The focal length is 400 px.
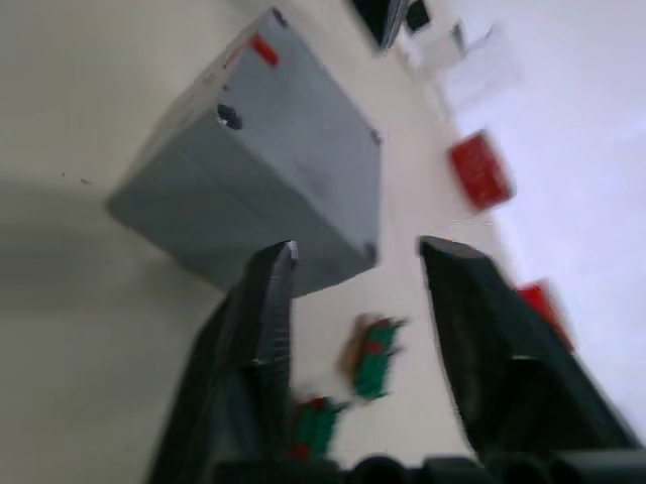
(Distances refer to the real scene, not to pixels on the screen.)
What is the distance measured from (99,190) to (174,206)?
0.024 m

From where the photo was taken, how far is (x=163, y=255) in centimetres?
12.6

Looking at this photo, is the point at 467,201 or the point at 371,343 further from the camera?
the point at 467,201

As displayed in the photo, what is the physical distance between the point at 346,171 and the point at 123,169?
72 mm

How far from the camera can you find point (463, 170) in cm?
52.9

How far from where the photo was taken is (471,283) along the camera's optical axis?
73 millimetres

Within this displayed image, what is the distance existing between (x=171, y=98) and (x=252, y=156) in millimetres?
79

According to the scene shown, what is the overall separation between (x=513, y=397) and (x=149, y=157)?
0.100 meters

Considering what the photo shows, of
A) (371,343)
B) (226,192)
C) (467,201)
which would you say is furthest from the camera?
(467,201)

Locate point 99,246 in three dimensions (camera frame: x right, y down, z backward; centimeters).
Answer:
(-6.2, 0.2, -11.0)

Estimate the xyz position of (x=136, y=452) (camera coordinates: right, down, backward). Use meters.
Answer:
(-0.047, 0.054, -0.099)

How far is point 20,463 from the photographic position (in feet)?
0.268

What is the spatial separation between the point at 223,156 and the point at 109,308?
5.2cm

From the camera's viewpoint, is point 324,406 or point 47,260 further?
point 324,406

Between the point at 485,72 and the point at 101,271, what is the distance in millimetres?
589

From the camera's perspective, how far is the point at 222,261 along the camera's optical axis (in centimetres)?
12.8

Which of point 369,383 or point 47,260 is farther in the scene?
point 369,383

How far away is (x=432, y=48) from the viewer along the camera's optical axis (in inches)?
23.46

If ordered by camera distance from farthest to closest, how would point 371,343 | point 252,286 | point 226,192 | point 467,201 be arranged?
point 467,201 → point 371,343 → point 226,192 → point 252,286

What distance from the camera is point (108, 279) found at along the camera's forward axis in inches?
4.29

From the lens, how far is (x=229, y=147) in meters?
0.095

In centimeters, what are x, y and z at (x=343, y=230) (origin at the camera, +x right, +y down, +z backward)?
(0.6, -0.3, -11.7)

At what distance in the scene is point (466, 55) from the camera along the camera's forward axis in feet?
1.891
